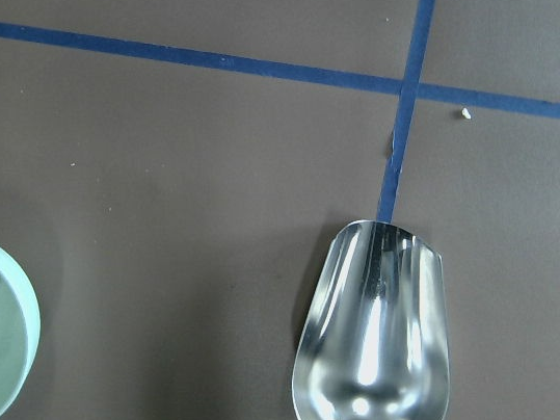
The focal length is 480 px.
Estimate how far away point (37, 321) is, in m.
0.321
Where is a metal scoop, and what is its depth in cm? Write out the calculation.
Position in the image: (371, 363)
Edges: (303, 331), (446, 331)
Apparent size = 446 − 303 = 143 px
Physical size ≈ 9.2 cm
Distance = focal length × physical size ÷ apparent size = 480 × 9.2 ÷ 143 = 30.9 cm
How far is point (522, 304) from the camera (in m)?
0.322
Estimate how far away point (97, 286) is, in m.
0.340
